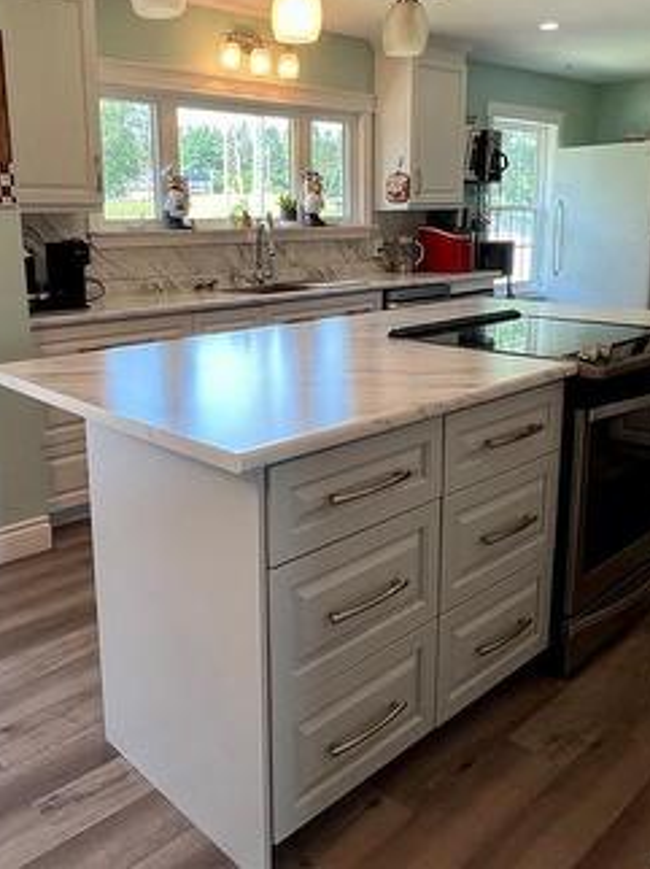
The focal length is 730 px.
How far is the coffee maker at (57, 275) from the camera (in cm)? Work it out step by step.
Opposite edges: (60, 239), (59, 310)
True size ≈ 31.5 cm
Size in pixels = √((60 − 59)² + (310 − 239)²) = 71 px
Depth = focal length × true size / size in pixels = 730 × 31.5 / 71 = 323.9 cm
